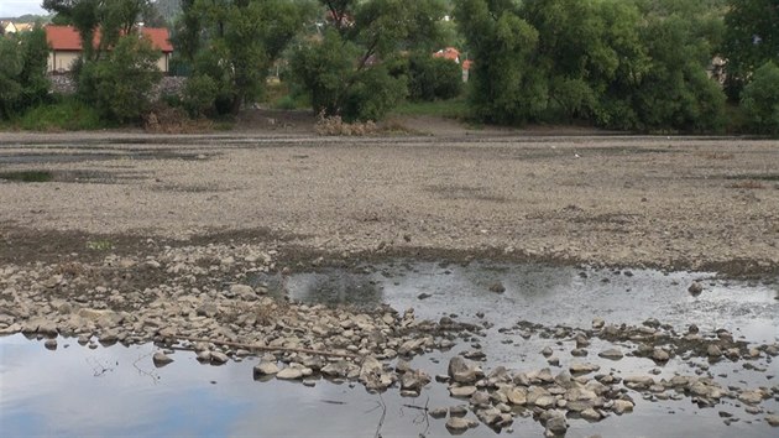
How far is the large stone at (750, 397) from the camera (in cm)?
1021.1
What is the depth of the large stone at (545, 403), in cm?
1001.6
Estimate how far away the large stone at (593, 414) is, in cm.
977.3
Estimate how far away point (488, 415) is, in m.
9.734
